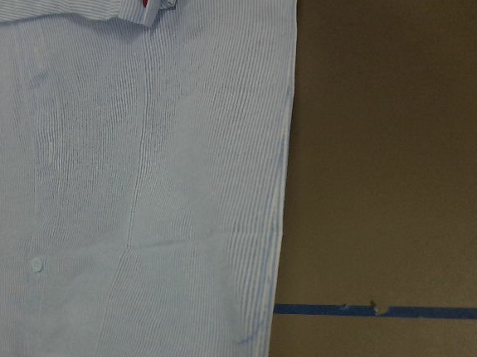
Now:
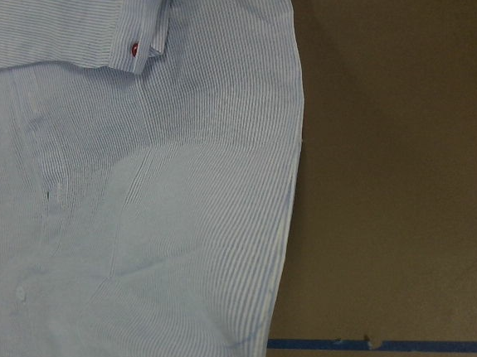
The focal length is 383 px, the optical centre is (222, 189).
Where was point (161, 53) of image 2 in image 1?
[172, 4]
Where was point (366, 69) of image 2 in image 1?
[386, 22]
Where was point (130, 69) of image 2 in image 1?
[140, 21]
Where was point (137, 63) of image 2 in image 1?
[147, 14]
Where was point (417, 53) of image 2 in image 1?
[441, 6]
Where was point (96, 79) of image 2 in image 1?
[105, 33]
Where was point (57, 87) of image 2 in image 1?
[64, 41]
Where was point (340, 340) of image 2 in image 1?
[346, 305]
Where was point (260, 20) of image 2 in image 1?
out of view
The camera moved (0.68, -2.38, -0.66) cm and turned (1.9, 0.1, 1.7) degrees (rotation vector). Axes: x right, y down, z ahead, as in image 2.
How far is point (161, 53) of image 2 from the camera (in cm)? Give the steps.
Same point in image 1: (172, 4)
Lens distortion: small
With the camera's turn undone = (172, 4) rotated by (-1.9, -0.1, -1.7) degrees = (167, 21)
Parallax in y = 21 − 53 = -32 px
Pixels from centre = 21 − 189 = -168 px
Depth = (focal length × move down − pixels from centre × move ahead) / parallax = (383 × (-2.38) − (-168) × (-0.66)) / (-32) = (-911.54 − 110.88) / (-32) = -1022.42 / (-32) = 32.0 cm
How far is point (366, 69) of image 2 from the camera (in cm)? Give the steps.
Same point in image 1: (386, 22)
Lens distortion: small
With the camera's turn undone = (386, 22) rotated by (-1.9, -0.1, -1.7) degrees = (378, 32)
Parallax in y = 32 − 69 = -37 px
Pixels from centre = 32 − 189 = -157 px
Depth = (focal length × move down − pixels from centre × move ahead) / parallax = (383 × (-2.38) − (-157) × (-0.66)) / (-37) = (-911.54 − 103.62) / (-37) = -1015.16 / (-37) = 27.4 cm
